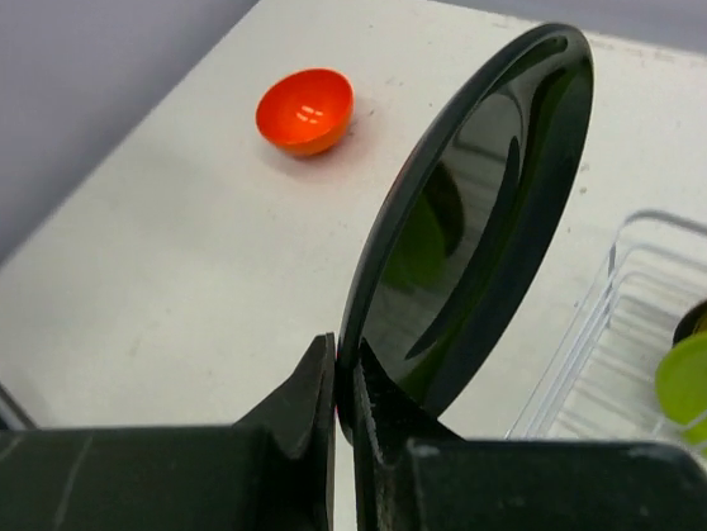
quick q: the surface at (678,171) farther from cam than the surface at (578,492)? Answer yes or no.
yes
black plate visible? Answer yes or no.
yes
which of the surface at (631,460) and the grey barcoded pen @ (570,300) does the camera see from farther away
I can't find the grey barcoded pen in this picture.
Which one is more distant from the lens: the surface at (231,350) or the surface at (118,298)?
The surface at (118,298) is more distant.
